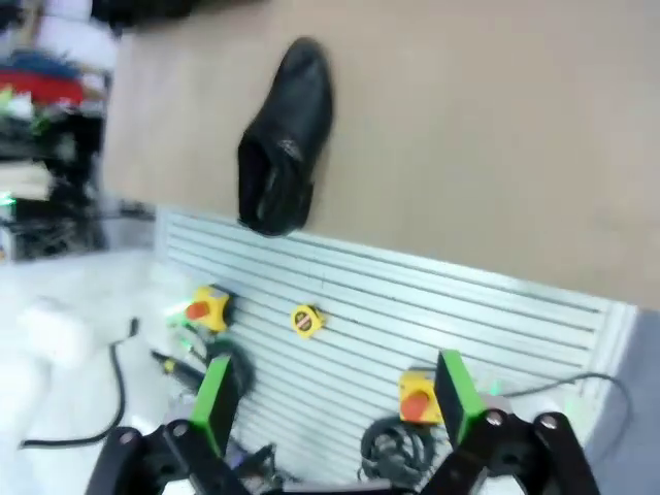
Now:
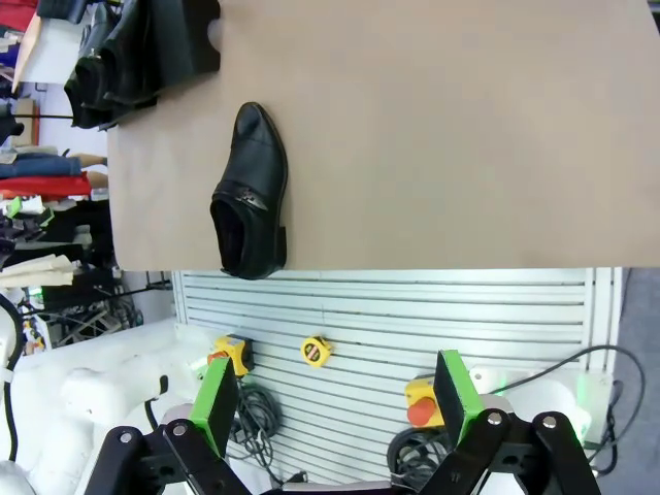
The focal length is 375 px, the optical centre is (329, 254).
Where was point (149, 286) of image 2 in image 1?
[122, 213]
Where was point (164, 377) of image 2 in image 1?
[135, 320]
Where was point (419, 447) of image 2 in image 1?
[397, 437]
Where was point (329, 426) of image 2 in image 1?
[302, 398]
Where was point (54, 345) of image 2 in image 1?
[16, 261]
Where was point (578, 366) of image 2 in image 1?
[573, 389]
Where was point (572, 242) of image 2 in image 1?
[614, 274]
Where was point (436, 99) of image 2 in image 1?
[516, 94]
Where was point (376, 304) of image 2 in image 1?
[384, 285]
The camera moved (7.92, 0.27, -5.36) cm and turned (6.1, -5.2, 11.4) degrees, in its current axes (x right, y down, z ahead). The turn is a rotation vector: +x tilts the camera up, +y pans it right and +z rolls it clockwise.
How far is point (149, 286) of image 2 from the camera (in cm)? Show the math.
Same point in image 1: (122, 213)
Lens distortion: too large to triangulate
Depth by eye ≈ 230.9 cm
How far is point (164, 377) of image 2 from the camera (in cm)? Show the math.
Same point in image 1: (135, 320)
Lens distortion: too large to triangulate
Depth by eye ≈ 79.6 cm
